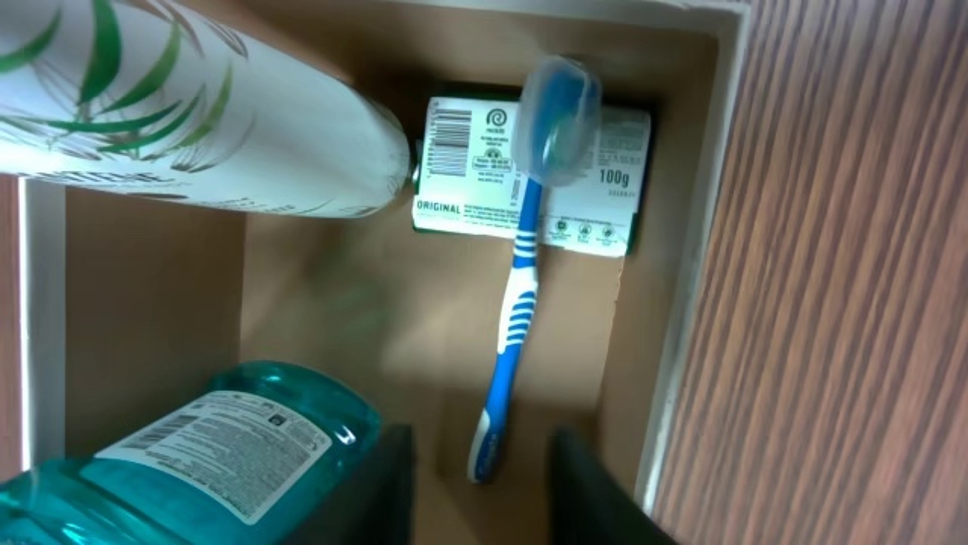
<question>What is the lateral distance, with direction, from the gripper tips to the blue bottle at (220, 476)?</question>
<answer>3.2 in to the left</answer>
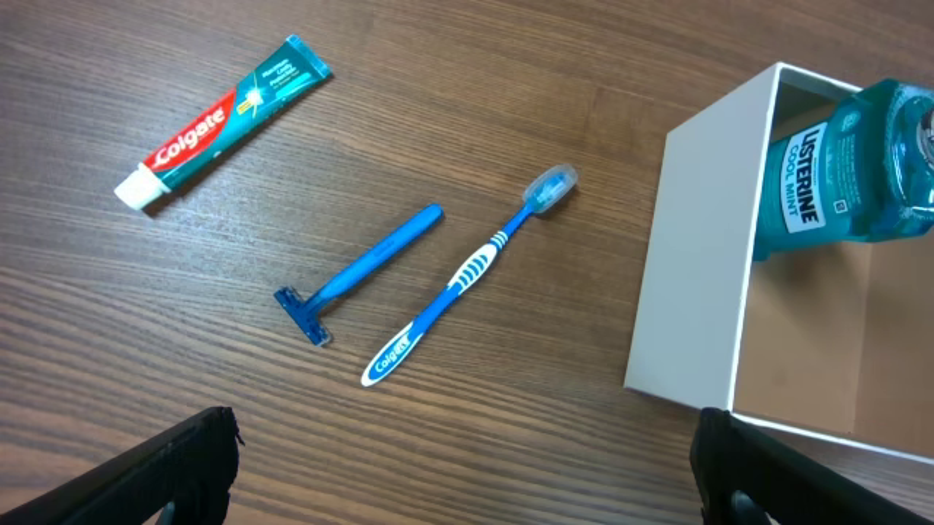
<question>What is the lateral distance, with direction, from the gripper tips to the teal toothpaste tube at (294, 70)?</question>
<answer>4.3 in to the left</answer>
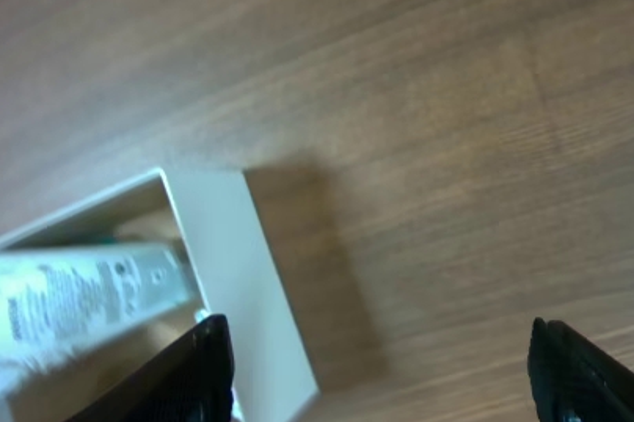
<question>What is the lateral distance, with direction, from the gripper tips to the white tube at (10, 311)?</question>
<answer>6.9 in to the left</answer>
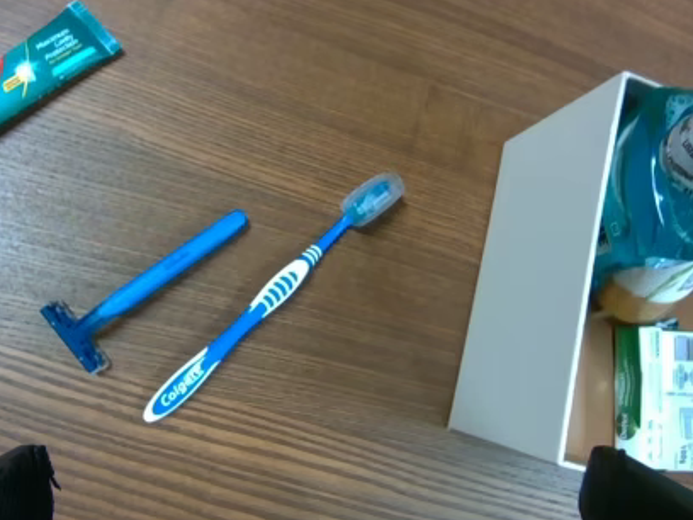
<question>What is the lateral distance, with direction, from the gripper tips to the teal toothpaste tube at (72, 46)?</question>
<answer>5.1 in to the left</answer>
